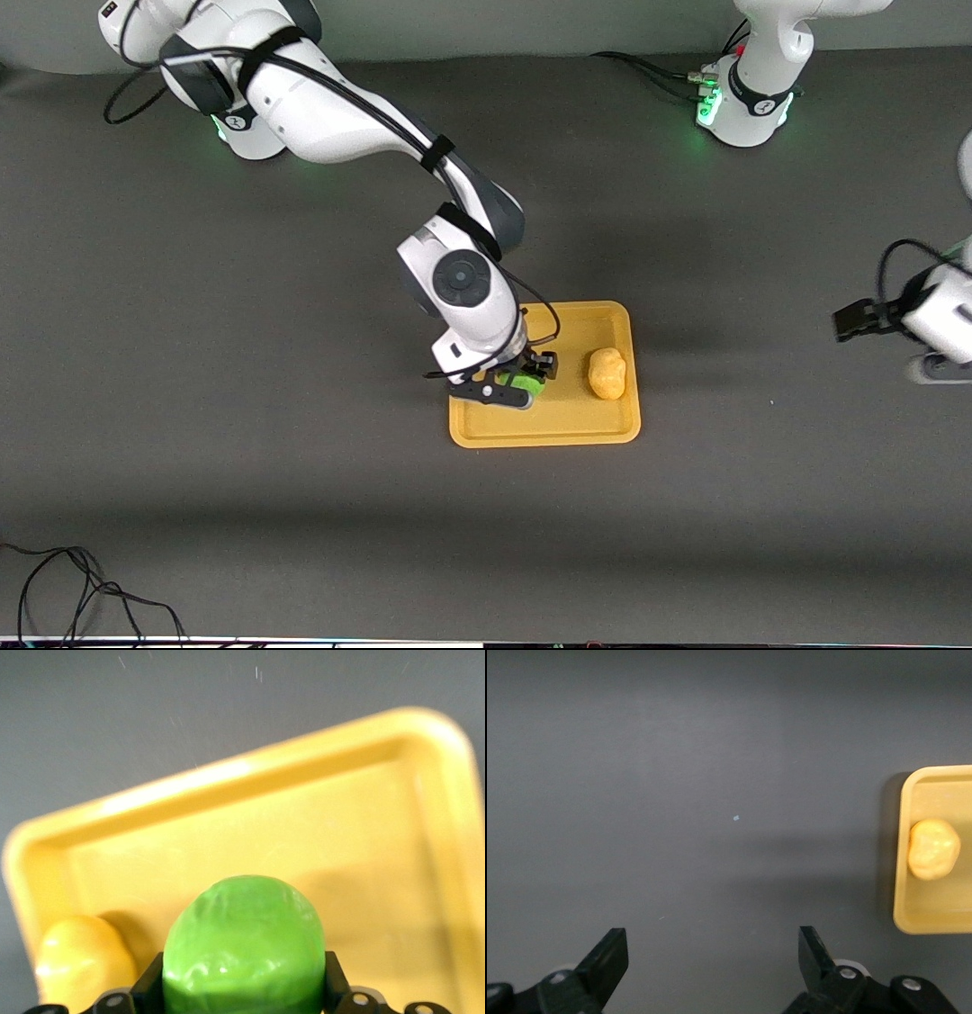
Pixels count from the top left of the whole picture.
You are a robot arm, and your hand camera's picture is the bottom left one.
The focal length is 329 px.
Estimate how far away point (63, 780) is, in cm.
25.9
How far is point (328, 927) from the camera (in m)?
0.231
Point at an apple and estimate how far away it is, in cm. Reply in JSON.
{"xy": [242, 964], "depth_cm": 11.6}
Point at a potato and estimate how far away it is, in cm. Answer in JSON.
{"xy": [81, 959], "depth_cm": 21.6}
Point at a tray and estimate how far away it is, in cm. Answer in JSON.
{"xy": [369, 845], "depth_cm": 21.8}
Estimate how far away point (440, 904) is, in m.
0.211
